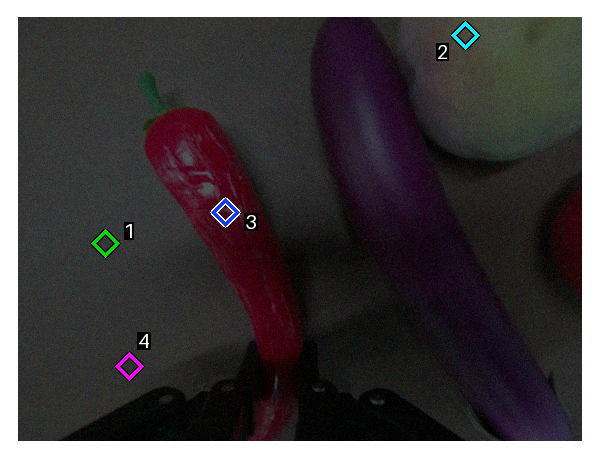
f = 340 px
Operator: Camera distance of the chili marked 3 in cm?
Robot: roughly 10.8cm
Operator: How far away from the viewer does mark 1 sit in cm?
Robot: roughly 15.3cm
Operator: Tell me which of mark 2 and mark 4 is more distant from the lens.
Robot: mark 4
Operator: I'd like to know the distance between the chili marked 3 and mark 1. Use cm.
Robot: roughly 7.9cm
